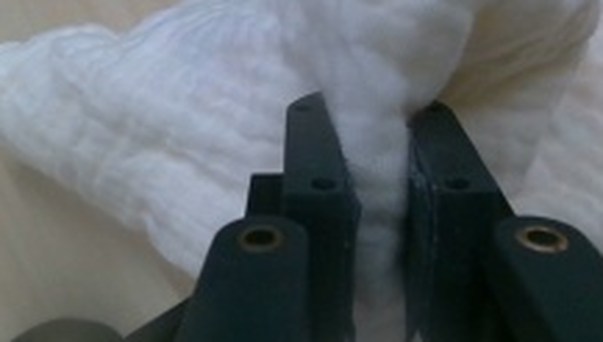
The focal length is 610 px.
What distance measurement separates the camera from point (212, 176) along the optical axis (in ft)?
0.432

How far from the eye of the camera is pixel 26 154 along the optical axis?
16.5 cm

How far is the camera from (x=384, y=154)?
0.307ft

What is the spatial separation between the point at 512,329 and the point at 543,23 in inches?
2.50

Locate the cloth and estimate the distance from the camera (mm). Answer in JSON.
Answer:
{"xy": [418, 34], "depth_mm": 93}

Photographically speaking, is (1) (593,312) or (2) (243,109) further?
(2) (243,109)

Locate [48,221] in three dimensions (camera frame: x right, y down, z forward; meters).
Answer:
(-0.073, 0.014, 0.177)

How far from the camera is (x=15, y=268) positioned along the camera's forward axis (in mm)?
173

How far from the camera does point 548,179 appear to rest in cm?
12.4

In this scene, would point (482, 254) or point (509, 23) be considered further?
point (509, 23)

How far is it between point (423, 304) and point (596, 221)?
0.054m

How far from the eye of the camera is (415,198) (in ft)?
0.277

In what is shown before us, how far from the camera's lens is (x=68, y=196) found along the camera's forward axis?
179 millimetres

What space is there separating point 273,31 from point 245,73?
0.039 ft

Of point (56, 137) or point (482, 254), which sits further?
point (56, 137)

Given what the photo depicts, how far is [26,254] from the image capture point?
6.86 inches

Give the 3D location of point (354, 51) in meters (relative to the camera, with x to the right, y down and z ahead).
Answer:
(0.009, -0.020, 0.098)

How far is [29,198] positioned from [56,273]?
0.094ft
